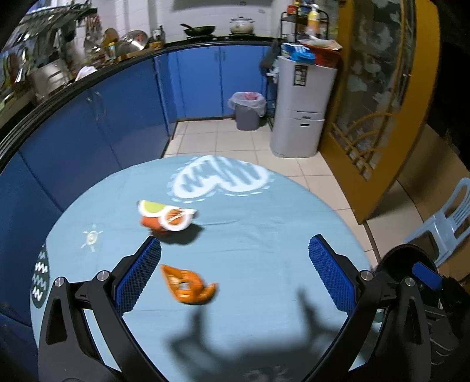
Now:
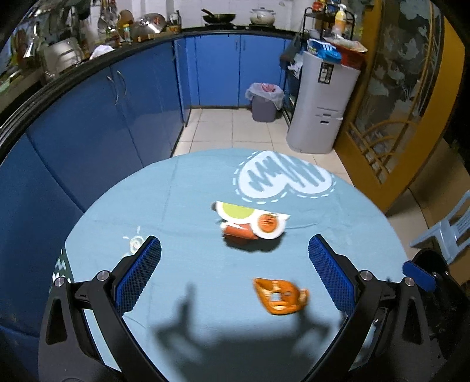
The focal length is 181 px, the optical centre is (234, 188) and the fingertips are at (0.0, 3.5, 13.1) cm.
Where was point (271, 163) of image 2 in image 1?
[207, 166]
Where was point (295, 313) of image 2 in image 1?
[202, 305]
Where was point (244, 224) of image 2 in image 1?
[154, 217]
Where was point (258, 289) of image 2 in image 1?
[166, 276]
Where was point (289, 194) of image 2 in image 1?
[217, 193]
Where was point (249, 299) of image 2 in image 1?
[161, 285]
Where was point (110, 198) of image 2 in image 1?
[78, 204]
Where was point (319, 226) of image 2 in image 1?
[242, 222]
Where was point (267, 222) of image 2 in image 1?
[174, 215]
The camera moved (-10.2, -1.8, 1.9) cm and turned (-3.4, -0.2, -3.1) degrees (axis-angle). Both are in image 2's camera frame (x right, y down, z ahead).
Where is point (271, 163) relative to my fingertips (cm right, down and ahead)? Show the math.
In image 1: (207, 166)
Lens distortion: small
Without the rotation = (207, 166) rotated by (3.4, 0.2, 3.1) degrees = (209, 154)
Parallax in x = 209 - 271 = -62 px
Pixels from centre = 209 - 234 = -25 px
Depth = (focal length * move right - pixels from centre * move ahead) / parallax = (181 * (-10.2) - (-25) * 1.9) / (-62) = (-1846.2 - (-47.5)) / (-62) = -1798.7 / (-62) = 29.0 cm
Right of the camera = (x - centre x) * depth / focal length = (271 - 234) * 29.0 / 181 = 5.9 cm
Down from the camera = (y - centre y) * depth / focal length = (163 - 188) * 29.0 / 181 = -4.0 cm
From the fingertips = (right, down, depth) - fingertips = (5.9, -4.0, 29.0) - (0.0, 3.5, 13.1) = (5.9, -7.5, 15.9) cm
Is that point where the fingertips would close? no
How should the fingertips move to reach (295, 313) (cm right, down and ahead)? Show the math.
In image 1: (202, 305)
Lens distortion: too large to triangulate
Depth by eye ~ 14.7 cm
Right of the camera ~ 6.3 cm
Down from the camera ~ 13.0 cm
From the fingertips = (right, down, depth) - fingertips = (6.3, 13.0, 14.7) - (0.0, 3.5, 13.1) = (6.3, 9.5, 1.6) cm
Is that point where the fingertips would close? no
